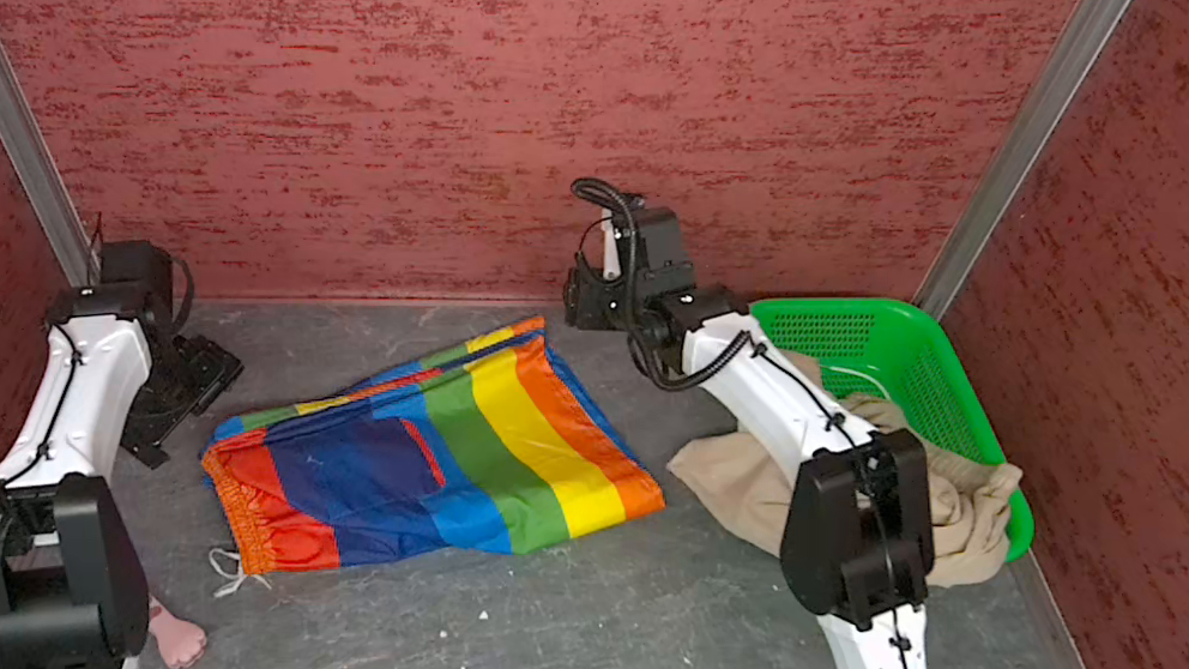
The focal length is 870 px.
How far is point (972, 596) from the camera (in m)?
0.973
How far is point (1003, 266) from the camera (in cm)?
112.1
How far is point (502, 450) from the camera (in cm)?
105.9
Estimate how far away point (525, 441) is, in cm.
106.5
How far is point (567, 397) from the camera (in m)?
1.122
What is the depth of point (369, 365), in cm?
117.8
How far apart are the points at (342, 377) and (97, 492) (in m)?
0.647
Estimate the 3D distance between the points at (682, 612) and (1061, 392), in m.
0.514
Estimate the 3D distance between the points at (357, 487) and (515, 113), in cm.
47.6
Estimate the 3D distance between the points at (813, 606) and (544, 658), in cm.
33.9
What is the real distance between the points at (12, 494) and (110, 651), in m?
0.113
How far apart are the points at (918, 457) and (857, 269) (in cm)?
69.8
